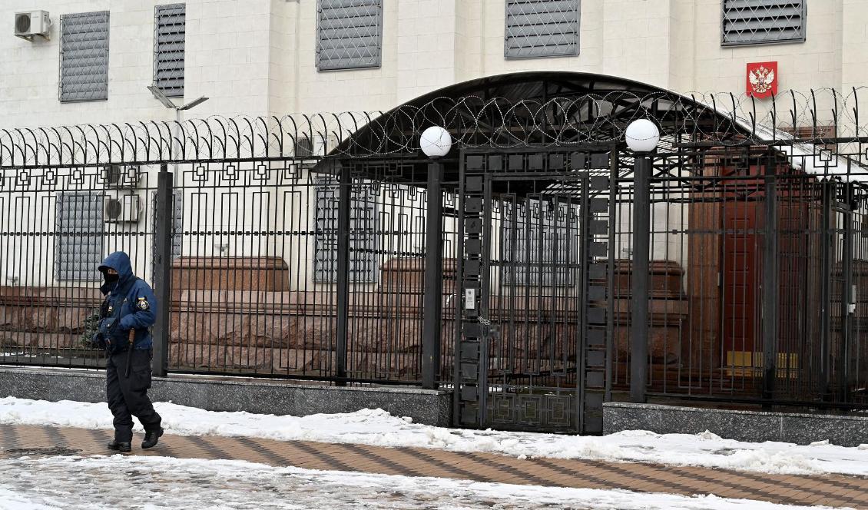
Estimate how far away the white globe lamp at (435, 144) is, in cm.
1071.9
